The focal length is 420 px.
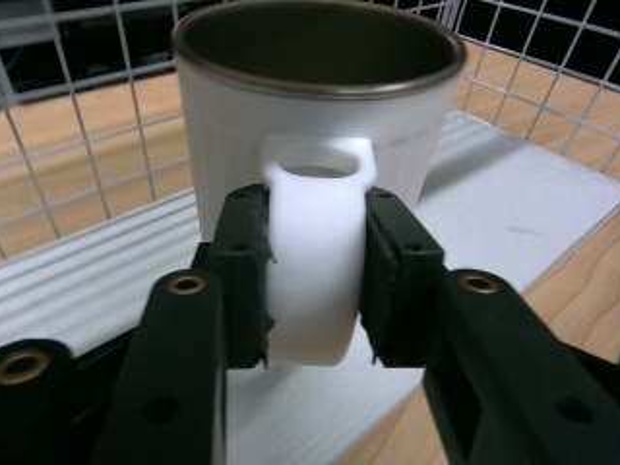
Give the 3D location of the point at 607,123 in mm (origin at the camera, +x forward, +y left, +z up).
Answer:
(364, -245, 91)

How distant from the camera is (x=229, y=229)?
0.271 ft

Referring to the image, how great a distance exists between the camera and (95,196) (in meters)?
0.234

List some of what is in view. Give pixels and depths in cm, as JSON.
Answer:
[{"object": "white mug", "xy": [305, 117], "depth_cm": 9.1}]

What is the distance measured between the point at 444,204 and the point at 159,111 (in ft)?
0.733

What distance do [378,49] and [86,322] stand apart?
155 mm

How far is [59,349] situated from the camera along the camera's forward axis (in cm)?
6.0

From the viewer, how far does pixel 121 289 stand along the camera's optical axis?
17.2 cm

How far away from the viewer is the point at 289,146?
0.095 meters

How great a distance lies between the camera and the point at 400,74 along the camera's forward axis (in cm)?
15.8

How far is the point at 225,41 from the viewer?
14.8cm

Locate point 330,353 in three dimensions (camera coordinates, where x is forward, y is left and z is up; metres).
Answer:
(0.097, -0.004, -0.028)

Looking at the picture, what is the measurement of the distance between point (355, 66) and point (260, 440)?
14.2 centimetres

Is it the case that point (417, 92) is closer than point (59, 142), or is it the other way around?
point (417, 92)

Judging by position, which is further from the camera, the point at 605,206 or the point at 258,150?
the point at 605,206

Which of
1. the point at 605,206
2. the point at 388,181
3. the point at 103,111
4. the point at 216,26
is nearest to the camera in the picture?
the point at 388,181

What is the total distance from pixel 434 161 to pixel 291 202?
0.203 meters

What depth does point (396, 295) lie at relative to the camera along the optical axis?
0.079m
